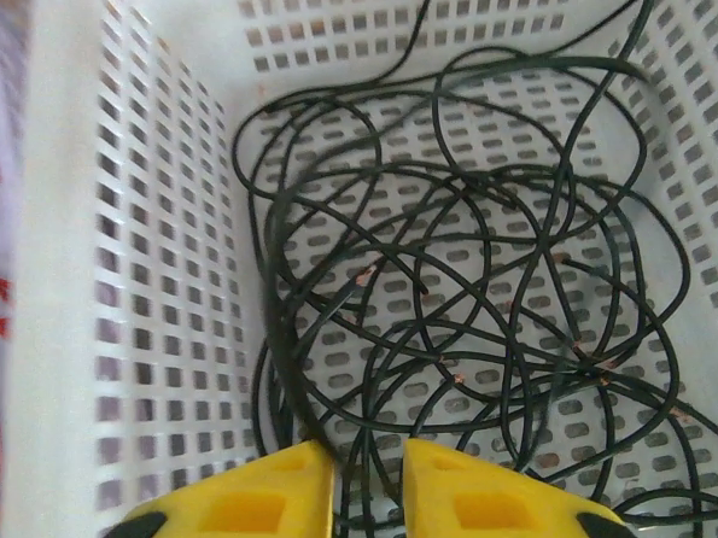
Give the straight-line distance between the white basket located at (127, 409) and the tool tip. 71 mm
